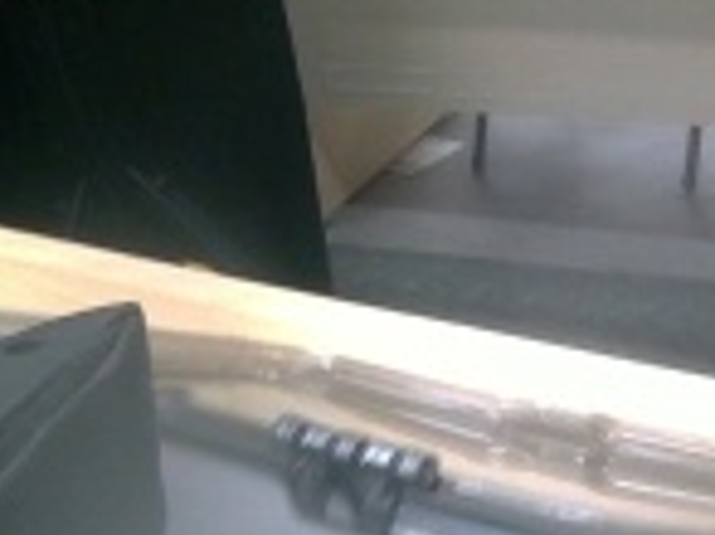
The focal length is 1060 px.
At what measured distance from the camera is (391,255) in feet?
5.946

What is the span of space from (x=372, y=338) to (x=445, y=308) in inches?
48.21

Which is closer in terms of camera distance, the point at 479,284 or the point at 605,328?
the point at 605,328

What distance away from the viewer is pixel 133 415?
0.089 metres

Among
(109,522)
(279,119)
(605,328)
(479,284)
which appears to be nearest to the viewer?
(109,522)

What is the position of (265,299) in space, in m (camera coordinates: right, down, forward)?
(-0.037, 0.013, 0.460)

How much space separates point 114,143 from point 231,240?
0.673ft

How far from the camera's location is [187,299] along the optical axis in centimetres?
47.4

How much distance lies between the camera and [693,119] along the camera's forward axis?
1.403 meters

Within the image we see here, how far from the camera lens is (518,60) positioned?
1519mm

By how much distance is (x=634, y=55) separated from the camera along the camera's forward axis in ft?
4.602

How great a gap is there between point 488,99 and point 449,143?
0.532 meters

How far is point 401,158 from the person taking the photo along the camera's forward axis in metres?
2.114

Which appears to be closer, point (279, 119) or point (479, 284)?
point (279, 119)

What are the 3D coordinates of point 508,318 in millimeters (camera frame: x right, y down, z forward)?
(228, 76, 1569)

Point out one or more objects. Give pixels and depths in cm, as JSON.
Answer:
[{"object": "lid", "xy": [542, 445], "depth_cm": 33.9}]

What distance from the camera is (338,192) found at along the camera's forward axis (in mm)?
1983

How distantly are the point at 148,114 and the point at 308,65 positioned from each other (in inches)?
14.68
